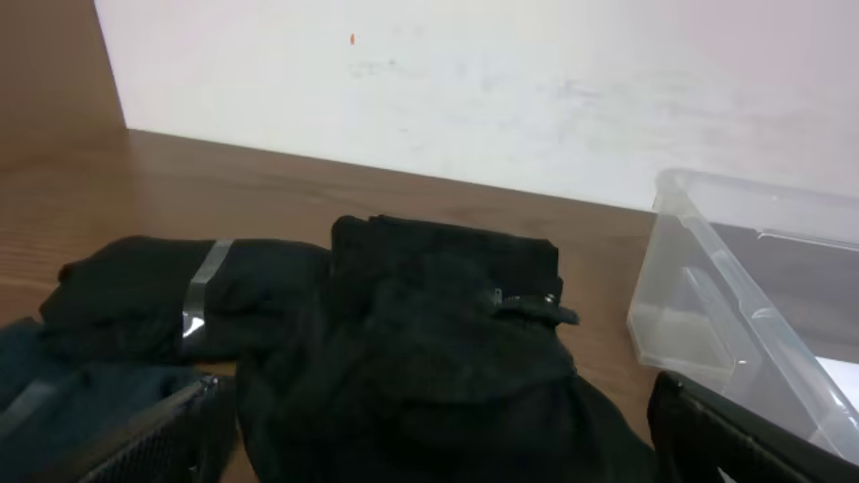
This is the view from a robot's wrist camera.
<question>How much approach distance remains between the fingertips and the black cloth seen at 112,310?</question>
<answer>About 14.9 cm.</answer>
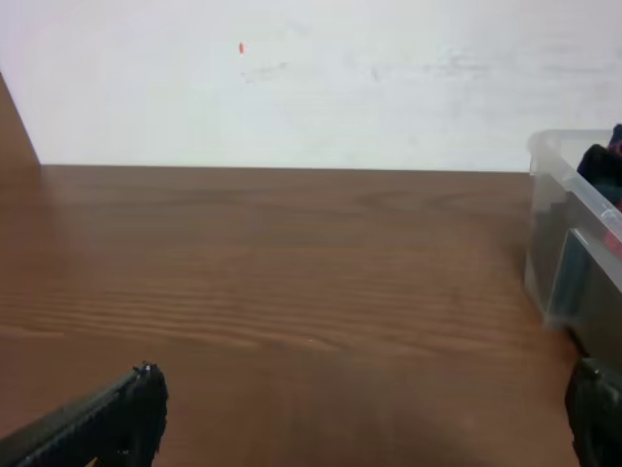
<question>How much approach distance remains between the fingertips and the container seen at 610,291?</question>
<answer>About 13.7 cm.</answer>
